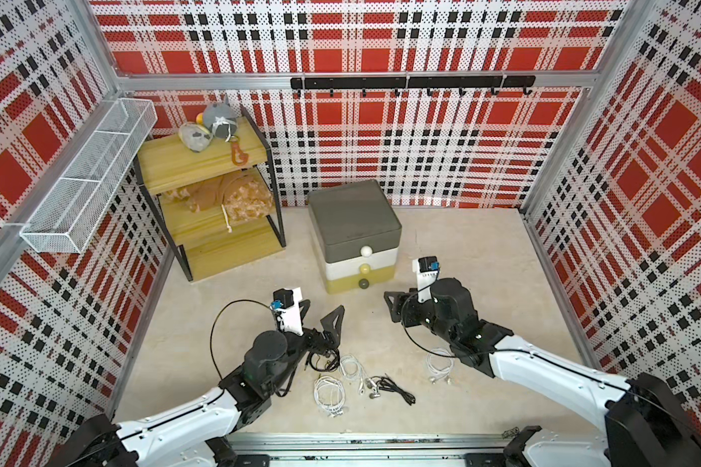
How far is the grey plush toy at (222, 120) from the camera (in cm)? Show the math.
Endpoints: (212, 104), (233, 136)
True span ≈ 8.9 cm
Span in pixels = √((233 − 212)² + (136 − 104)²) = 38 px
Focal length ≈ 370 px
Distance from the camera = focal length × true span ÷ span in pixels = 370 × 8.9 ÷ 38 = 86.7 cm
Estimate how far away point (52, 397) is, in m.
0.72
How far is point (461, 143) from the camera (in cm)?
110.5
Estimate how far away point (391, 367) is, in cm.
90.1
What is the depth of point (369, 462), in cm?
80.9
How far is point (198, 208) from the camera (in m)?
0.90
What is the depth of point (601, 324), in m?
0.94
